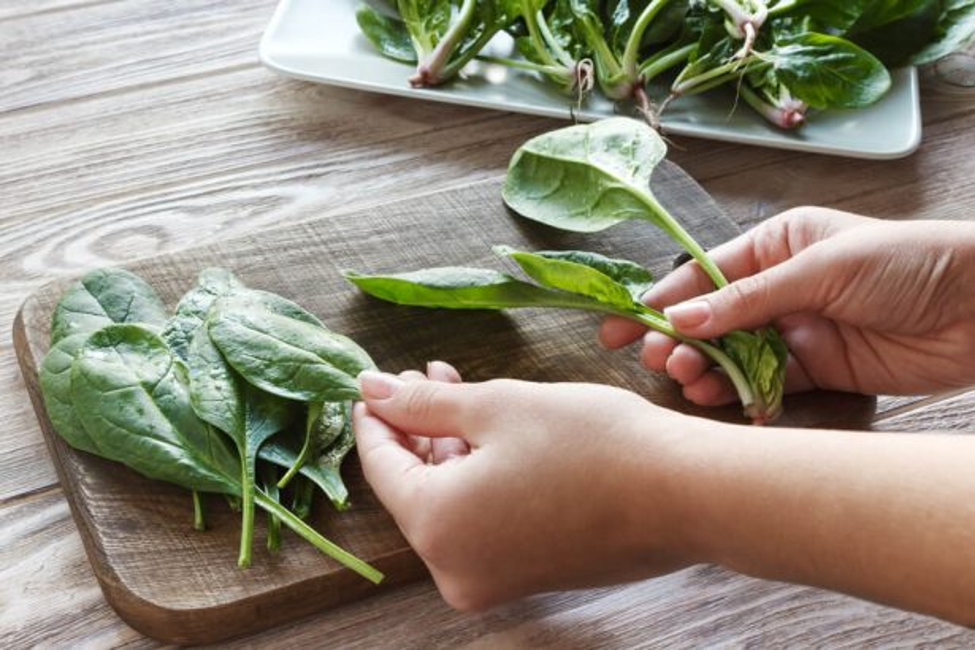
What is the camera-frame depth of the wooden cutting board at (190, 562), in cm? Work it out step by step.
Edges: (32, 407), (730, 223)
True size across the view ≈ 25.8 cm
Apparent size = √((730 - 32)² + (407 - 223)²) = 722 px
Focal length ≈ 2160 px
Depth = focal length × true size / apparent size = 2160 × 25.8 / 722 = 77.2 cm
